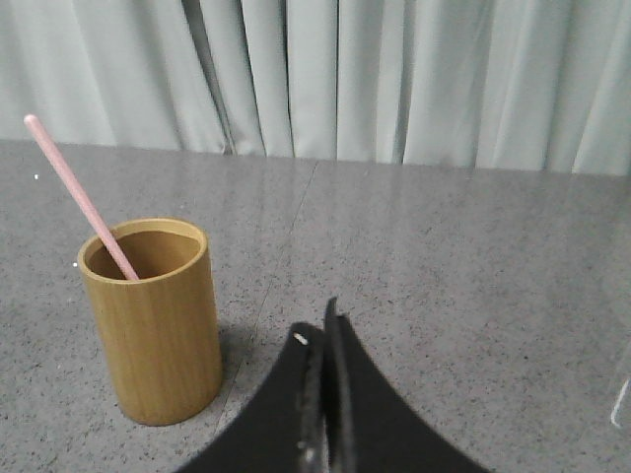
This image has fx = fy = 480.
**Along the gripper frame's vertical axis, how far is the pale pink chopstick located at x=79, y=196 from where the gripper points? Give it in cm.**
down 2.5 cm

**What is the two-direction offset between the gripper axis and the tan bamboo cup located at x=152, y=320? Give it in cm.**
left 10.6 cm; down 9.4 cm

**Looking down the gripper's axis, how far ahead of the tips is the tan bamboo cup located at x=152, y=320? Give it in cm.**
16.9 cm

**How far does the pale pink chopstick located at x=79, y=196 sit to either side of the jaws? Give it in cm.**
left 15.8 cm

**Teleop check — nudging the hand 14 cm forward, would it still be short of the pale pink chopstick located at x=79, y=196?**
yes

